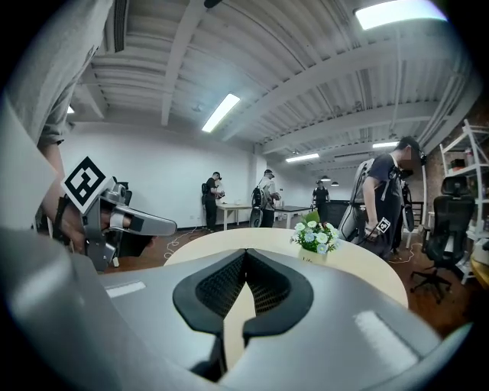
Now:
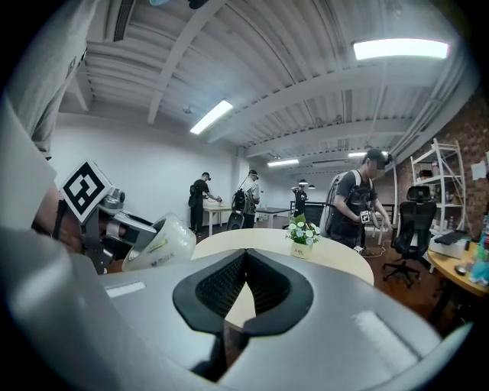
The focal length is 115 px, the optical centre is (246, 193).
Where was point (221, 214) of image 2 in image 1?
[238, 213]
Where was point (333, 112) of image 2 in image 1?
[351, 98]
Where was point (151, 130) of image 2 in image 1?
[164, 132]
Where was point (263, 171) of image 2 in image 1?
[281, 168]
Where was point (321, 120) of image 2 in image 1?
[339, 108]
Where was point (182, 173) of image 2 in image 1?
[197, 172]
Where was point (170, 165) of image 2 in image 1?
[186, 165]
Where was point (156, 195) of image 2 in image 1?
[172, 194]
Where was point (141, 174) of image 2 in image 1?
[158, 174]
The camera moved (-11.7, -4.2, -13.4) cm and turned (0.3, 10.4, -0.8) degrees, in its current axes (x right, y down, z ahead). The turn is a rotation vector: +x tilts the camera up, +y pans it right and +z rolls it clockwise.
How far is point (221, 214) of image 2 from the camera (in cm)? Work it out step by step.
Match in image 1: (238, 213)
Lens distortion: small
Without the rotation = (238, 213) rotated by (-0.3, -10.4, 0.8) degrees = (216, 214)
Parallax in x = 216 - 221 = -5 px, too small to triangulate
Depth by eye ≈ 371.1 cm
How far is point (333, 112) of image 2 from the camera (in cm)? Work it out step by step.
Match in image 1: (351, 98)
Lens distortion: too large to triangulate
Depth by eye ≈ 186.6 cm
